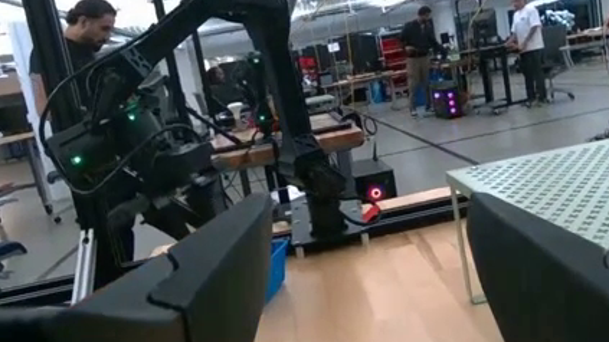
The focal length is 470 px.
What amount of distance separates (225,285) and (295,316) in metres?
0.535

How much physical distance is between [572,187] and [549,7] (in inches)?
228.19

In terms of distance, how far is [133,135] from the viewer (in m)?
0.624

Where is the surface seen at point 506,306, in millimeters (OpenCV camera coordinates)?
(38, 26, 88)

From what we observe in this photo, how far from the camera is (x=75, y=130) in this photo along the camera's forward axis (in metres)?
0.620

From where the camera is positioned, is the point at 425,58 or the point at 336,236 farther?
the point at 425,58

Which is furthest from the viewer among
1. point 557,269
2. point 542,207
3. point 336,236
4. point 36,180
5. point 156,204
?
point 36,180

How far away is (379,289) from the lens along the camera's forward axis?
610 mm

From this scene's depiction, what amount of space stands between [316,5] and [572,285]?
5738mm

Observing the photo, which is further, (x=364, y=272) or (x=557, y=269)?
(x=364, y=272)

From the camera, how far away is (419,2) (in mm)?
5469

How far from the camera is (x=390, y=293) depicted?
0.590 m

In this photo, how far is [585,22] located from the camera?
205.09 inches

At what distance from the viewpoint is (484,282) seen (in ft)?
0.320

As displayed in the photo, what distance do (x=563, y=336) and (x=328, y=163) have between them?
70.6 centimetres

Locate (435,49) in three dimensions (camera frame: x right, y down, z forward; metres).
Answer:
(1.593, -1.477, 5.498)

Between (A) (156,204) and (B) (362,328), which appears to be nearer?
(B) (362,328)

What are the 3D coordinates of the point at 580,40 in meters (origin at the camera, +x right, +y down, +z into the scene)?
(3.242, -1.521, 5.168)

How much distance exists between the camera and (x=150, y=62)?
24.31 inches

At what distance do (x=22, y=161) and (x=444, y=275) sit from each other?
604.9 cm

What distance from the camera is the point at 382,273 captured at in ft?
2.128

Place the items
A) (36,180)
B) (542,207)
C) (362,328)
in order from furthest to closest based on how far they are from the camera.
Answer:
(36,180), (362,328), (542,207)

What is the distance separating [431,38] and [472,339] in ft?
17.914
